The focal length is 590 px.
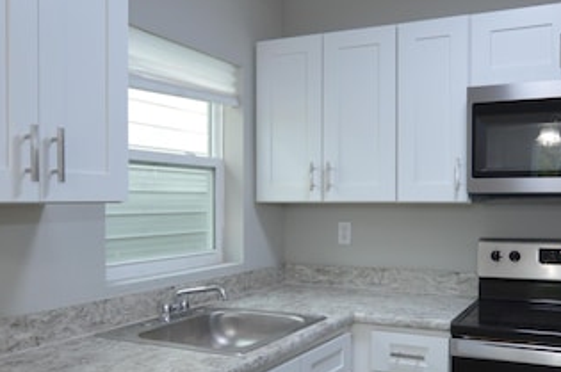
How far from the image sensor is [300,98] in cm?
281

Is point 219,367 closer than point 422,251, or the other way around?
point 219,367

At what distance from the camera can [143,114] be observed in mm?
2409

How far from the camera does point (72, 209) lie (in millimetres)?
1953

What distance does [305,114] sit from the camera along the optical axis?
2.80 metres

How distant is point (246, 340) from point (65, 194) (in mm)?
1033

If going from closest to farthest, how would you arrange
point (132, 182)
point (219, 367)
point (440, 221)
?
1. point (219, 367)
2. point (132, 182)
3. point (440, 221)

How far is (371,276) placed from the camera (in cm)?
293

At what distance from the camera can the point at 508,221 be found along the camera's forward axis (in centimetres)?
265

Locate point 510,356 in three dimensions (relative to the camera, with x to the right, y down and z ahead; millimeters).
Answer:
(779, 579, 1941)

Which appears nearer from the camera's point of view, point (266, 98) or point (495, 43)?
point (495, 43)

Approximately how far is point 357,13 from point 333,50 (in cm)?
43

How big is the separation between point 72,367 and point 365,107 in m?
1.67

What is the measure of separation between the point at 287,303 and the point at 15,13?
5.12 feet

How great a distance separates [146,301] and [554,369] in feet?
4.76

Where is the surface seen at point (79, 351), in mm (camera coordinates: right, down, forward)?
(-589, 488, 1718)

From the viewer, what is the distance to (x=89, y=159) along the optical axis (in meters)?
1.59

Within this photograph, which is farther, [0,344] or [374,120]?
[374,120]

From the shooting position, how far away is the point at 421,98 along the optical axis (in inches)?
99.7

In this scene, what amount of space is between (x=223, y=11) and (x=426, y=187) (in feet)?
4.01

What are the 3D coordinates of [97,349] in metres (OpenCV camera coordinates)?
(-0.54, 0.49, 1.74)

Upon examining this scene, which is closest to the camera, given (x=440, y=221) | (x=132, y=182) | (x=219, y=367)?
(x=219, y=367)

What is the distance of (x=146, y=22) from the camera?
2.27 m
